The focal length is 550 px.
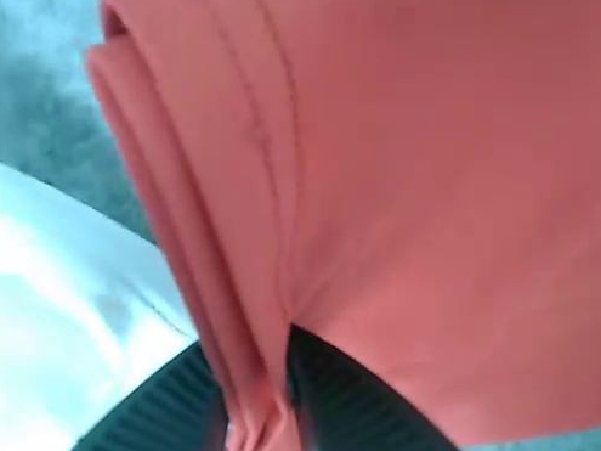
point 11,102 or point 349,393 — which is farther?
point 11,102

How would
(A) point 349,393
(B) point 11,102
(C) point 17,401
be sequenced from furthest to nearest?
1. (B) point 11,102
2. (C) point 17,401
3. (A) point 349,393

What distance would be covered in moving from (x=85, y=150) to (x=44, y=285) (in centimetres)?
3.9

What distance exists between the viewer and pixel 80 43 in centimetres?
13.3

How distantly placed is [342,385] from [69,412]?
0.234ft

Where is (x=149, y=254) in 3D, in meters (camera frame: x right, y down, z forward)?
(-0.037, 0.007, 0.135)

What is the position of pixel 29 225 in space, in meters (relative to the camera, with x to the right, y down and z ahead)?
(-0.059, 0.000, 0.120)

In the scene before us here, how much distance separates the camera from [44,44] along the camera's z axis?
13.3cm

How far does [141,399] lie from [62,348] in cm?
5.3

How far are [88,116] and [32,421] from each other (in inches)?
2.91

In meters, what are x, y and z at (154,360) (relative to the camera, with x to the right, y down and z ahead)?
(-0.037, 0.034, 0.139)

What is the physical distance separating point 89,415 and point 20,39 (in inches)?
3.58

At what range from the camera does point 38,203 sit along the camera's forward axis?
4.91 inches

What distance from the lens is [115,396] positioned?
13.9 cm

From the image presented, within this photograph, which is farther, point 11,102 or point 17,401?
point 11,102

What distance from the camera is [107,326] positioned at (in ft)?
0.421

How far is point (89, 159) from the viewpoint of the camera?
0.145m

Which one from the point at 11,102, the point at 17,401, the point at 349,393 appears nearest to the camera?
the point at 349,393

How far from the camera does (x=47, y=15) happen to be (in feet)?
0.426

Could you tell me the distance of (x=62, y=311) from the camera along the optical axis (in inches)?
4.91

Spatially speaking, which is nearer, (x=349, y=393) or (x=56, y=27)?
(x=349, y=393)

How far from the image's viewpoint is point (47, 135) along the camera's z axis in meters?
0.142
